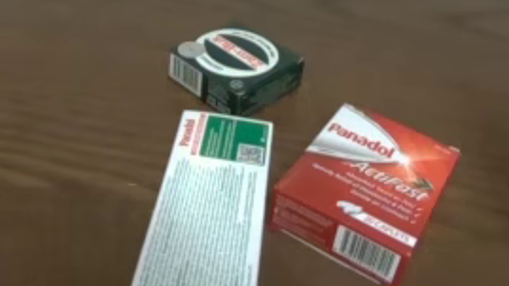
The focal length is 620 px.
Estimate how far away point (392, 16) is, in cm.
52.0
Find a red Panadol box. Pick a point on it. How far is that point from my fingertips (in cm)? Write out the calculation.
Where the fingertips would meet: at (248, 269), depth ≈ 9.5 cm
Red Panadol box: at (360, 188), depth ≈ 30.1 cm
Forward = object depth − fingertip depth = 30.1 − 9.5 = 20.6 cm
Right of the fingertips ≈ 5.2 cm
Down from the fingertips ≈ 3.3 cm
Straight-line distance = √(forward² + right² + down²) = √(20.6² + 5.2² + 3.3²) = 21.5 cm
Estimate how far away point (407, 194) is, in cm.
30.2
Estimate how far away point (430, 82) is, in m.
0.440
